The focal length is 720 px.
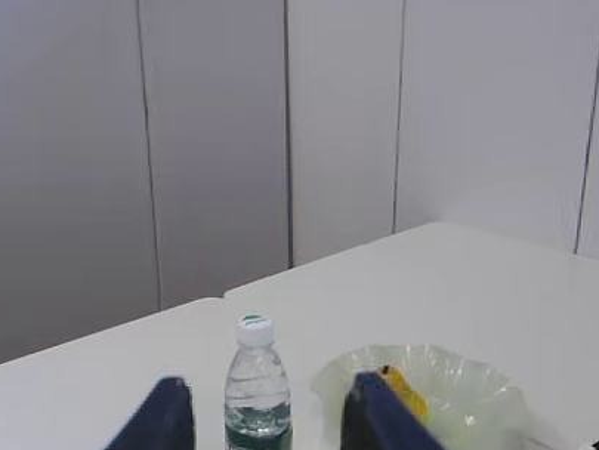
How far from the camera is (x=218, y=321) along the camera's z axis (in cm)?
105.2

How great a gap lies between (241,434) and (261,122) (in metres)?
1.266

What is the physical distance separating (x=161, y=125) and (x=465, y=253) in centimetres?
72.3

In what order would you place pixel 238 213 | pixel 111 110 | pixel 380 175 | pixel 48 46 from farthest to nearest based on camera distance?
pixel 238 213 > pixel 380 175 > pixel 111 110 > pixel 48 46

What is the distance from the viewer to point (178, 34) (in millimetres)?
1601

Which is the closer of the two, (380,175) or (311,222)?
(380,175)

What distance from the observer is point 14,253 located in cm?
145.1

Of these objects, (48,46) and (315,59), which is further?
(315,59)

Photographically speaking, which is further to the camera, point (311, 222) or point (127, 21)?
point (311, 222)

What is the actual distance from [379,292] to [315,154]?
73.9 cm

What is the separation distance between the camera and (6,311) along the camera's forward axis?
4.808 ft

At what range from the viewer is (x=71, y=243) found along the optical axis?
60.35 inches

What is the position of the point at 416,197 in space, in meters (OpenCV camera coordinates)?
(0.259, -0.060, 1.622)

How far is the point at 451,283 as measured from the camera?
1202 mm

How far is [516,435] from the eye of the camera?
717mm

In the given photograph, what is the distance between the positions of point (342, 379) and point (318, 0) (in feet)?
3.794

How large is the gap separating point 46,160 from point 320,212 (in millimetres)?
712

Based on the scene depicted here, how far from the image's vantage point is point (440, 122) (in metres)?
1.527

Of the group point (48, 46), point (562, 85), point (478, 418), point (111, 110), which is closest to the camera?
point (478, 418)

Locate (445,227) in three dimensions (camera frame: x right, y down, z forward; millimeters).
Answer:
(300, 5, 1505)

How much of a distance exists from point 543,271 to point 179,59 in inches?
35.06

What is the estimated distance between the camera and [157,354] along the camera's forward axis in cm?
95.6

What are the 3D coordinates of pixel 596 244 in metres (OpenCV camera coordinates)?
(0.529, 0.036, 1.323)
